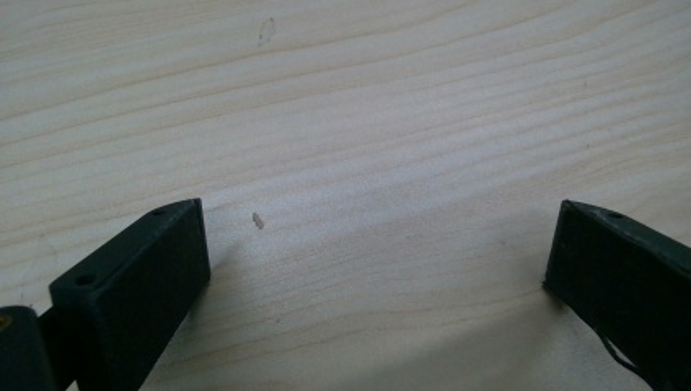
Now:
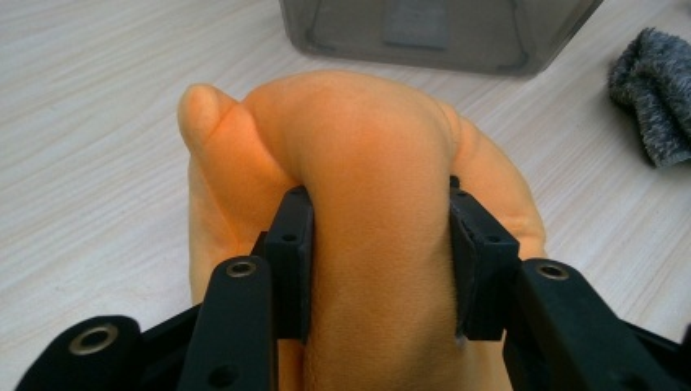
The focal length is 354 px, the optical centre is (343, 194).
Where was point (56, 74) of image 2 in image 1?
out of view
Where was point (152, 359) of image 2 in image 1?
on the gripper
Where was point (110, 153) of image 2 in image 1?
[534, 53]
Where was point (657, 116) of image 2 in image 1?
out of view
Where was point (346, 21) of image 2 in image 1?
out of view
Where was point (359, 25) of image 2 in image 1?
out of view
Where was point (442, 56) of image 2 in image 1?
out of view
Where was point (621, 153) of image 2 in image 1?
out of view
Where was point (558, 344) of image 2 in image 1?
on the gripper
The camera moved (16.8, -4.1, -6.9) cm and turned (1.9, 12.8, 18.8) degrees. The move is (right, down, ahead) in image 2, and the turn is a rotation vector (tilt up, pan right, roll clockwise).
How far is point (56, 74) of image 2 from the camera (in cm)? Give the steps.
Same point in image 1: out of view, so can't triangulate
Depth ≈ 25.1 cm
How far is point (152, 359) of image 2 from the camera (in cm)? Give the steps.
Same point in image 1: it moves with the camera, so can't triangulate
Depth ≈ 6.3 cm
